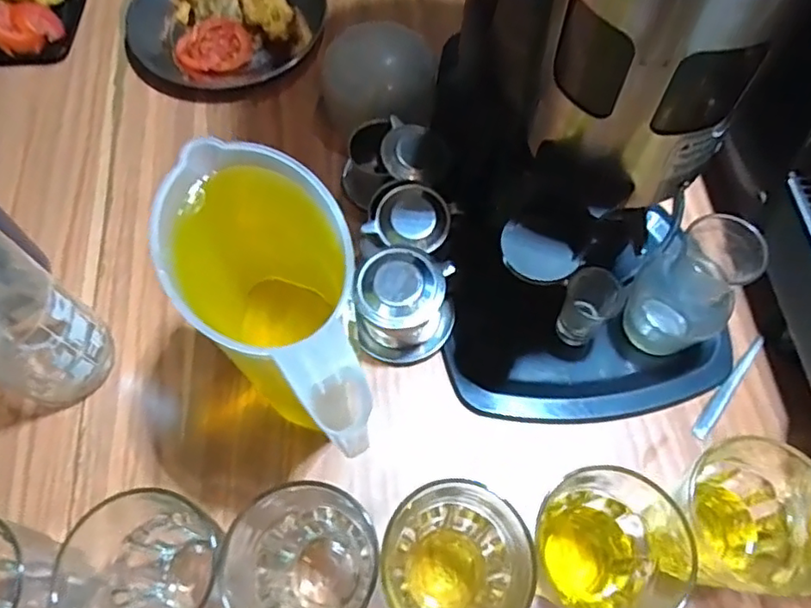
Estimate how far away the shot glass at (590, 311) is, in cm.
51.1
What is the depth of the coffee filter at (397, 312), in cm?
51.1
